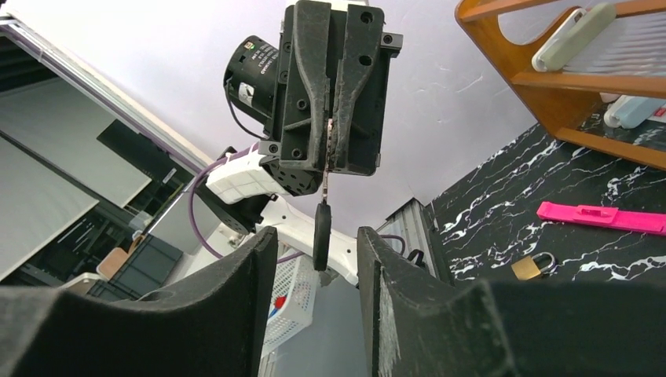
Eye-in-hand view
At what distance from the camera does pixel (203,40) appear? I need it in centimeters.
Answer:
68.4 cm
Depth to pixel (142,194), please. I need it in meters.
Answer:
3.144 m
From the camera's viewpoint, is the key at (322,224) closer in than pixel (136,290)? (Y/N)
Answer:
Y
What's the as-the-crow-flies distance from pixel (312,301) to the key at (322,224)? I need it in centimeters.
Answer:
81.4 cm
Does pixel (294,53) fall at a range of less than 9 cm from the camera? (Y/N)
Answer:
N
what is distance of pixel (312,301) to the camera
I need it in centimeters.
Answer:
91.5 cm
